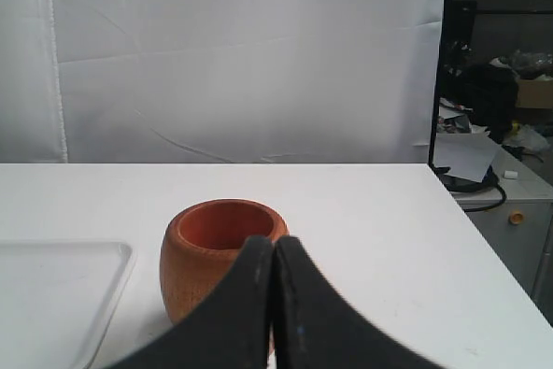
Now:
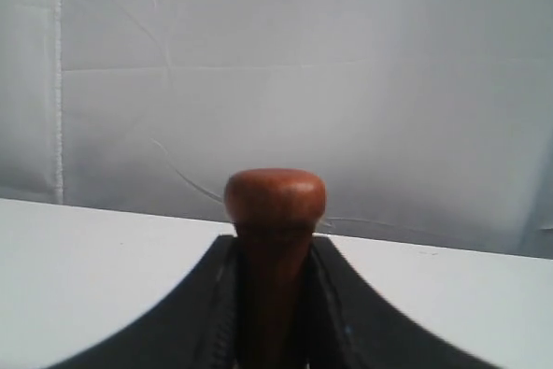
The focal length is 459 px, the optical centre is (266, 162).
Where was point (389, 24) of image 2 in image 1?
[293, 10]
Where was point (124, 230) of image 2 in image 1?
[121, 173]
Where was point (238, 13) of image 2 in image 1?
[185, 10]
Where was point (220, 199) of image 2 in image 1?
[189, 149]
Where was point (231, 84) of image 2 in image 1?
[185, 62]
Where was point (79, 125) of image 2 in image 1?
[75, 103]
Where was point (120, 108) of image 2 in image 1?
[105, 88]
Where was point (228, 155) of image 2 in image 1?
[189, 115]
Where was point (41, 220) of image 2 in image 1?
[59, 173]
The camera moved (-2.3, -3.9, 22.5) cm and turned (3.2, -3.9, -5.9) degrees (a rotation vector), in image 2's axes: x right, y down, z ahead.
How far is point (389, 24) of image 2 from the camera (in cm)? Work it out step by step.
In image 1: (293, 10)
Lens distortion: small
With the camera's turn undone = (293, 10) rotated by (-3.2, 3.9, 5.9) degrees = (338, 42)
Parallax in x = 338 - 389 = -51 px
Pixels from centre = 338 - 266 = 72 px
Depth = (focal length * move right - pixels from centre * move ahead) / parallax = (459 * (-2.3) - 72 * 22.5) / (-51) = (-1055.7 - 1620) / (-51) = -2675.7 / (-51) = 52.5 cm
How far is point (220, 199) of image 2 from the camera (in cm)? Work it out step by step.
In image 1: (189, 149)
Lens distortion: small
With the camera's turn undone = (189, 149) rotated by (-3.2, 3.9, 5.9) degrees = (221, 168)
Parallax in y = 168 - 199 = -31 px
Pixels from centre = 168 - 162 = 6 px
Depth = (focal length * move down - pixels from centre * move ahead) / parallax = (459 * (-3.9) - 6 * 22.5) / (-31) = (-1790.1 - 135) / (-31) = -1925.1 / (-31) = 62.1 cm
